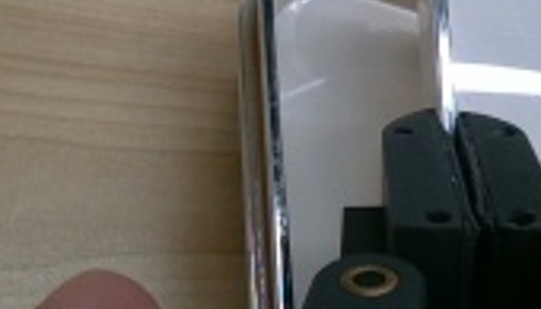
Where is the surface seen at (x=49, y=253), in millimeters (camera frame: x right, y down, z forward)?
(-34, 15, 116)

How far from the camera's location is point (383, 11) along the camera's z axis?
0.161 meters

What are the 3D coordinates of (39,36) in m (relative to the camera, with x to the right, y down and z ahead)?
(-0.041, -0.022, 0.134)

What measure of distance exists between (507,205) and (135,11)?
0.094 m

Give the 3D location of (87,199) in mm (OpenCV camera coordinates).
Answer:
(-30, 7, 123)

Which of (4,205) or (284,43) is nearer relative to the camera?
(4,205)

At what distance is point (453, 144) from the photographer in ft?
0.309

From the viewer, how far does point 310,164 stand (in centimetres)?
13.1

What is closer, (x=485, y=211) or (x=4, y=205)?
(x=485, y=211)

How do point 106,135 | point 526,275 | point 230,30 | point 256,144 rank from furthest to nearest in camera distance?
1. point 230,30
2. point 106,135
3. point 256,144
4. point 526,275

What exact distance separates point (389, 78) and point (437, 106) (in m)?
0.053

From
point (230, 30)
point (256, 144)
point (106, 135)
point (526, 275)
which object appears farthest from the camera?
point (230, 30)

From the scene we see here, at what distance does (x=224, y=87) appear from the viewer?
143mm

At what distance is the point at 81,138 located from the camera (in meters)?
0.128

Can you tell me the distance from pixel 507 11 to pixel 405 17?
2.4 centimetres

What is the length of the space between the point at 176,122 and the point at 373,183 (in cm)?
4.0

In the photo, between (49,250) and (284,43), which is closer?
(49,250)

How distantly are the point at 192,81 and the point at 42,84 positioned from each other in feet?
0.090

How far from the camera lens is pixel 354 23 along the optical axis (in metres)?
0.157

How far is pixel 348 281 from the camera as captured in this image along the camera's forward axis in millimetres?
71

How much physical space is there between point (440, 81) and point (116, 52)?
67mm

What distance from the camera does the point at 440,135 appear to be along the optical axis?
0.095 meters

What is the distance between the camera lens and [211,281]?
124 millimetres
